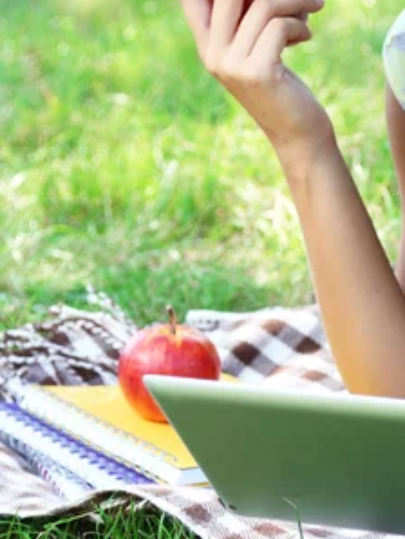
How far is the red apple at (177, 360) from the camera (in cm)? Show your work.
Endpoints: (126, 400), (205, 336)
Real size ≈ 18.4 cm
Size in the image = √((205 - 126)² + (400 - 336)²) = 102 px
Focal length ≈ 1790 px
Distance = focal length · real size / size in the image = 1790 · 18.4 / 102 = 322.9 cm
